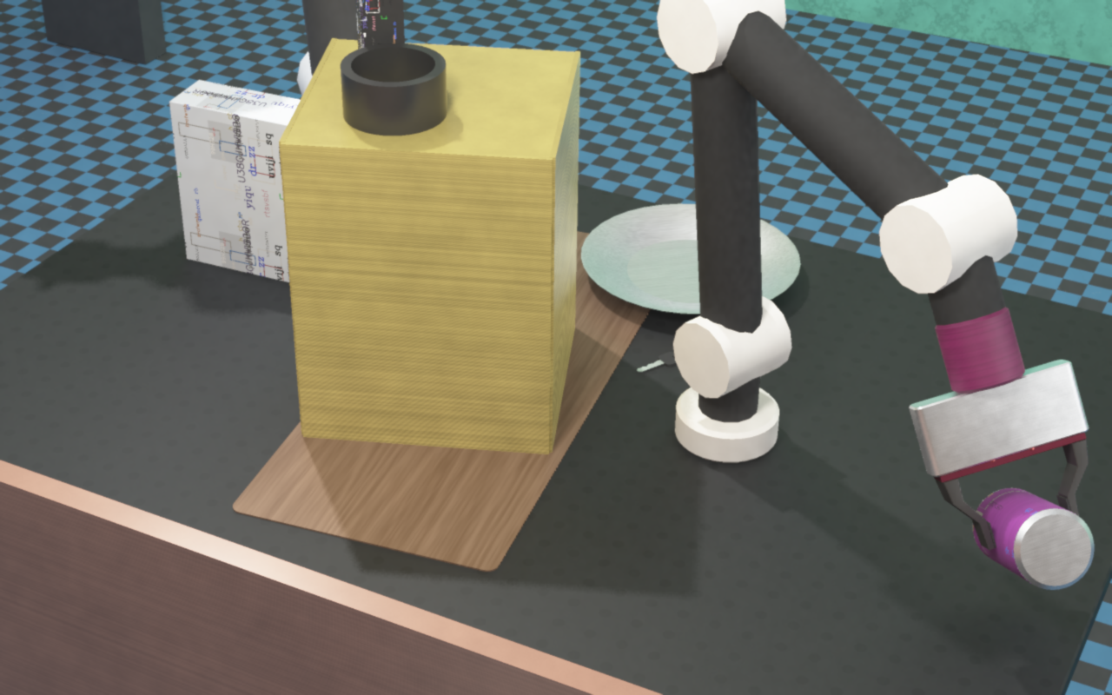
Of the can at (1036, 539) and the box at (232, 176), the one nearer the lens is the can.
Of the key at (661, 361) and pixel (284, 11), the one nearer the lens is the key at (661, 361).
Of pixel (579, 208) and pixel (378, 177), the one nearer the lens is pixel (378, 177).
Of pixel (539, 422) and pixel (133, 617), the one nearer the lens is pixel (133, 617).
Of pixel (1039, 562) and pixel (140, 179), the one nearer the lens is pixel (1039, 562).
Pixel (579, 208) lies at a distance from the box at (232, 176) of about 0.43 metres.
